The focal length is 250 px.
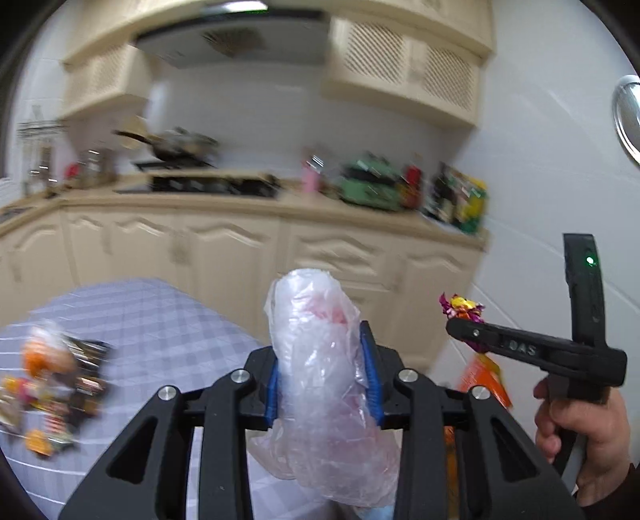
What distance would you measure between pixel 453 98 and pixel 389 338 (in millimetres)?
1185

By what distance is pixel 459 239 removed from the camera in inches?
33.93

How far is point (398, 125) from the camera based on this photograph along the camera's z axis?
46.05 inches

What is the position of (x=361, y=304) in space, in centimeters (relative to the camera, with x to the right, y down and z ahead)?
(15.6, 14.6, 96.6)

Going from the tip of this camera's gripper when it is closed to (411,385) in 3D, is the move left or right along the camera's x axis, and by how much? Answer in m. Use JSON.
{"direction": "right", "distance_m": 0.030}

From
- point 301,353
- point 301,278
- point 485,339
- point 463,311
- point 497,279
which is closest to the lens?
point 301,353

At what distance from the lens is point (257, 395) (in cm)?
7.1

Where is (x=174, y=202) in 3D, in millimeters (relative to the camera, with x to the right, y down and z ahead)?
(-541, -241, 763)

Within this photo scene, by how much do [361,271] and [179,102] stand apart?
4.685 ft

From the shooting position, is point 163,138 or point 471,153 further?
point 471,153

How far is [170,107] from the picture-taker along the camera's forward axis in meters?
1.052

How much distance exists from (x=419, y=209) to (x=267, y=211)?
770mm

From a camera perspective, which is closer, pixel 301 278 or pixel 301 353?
pixel 301 353

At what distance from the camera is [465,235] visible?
2.839 ft

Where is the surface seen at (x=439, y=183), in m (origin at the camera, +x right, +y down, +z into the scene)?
(0.537, -0.383, 0.984)

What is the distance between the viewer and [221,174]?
859mm

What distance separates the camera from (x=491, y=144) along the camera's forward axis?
2.624 feet

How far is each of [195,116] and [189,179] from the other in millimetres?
609

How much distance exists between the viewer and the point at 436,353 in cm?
111.7

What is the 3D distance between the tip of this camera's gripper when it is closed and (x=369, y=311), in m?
0.885

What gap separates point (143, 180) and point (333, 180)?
113.8 centimetres

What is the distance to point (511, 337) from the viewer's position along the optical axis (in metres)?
0.122

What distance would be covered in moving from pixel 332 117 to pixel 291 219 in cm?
74.8

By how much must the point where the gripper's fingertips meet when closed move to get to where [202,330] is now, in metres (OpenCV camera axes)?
(-0.170, 0.054, 0.184)

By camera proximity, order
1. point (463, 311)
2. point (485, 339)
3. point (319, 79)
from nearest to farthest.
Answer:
1. point (485, 339)
2. point (463, 311)
3. point (319, 79)

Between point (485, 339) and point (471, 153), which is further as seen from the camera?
point (471, 153)

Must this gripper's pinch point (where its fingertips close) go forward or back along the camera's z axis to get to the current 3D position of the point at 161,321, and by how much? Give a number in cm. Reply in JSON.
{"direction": "forward", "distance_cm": 17.7}
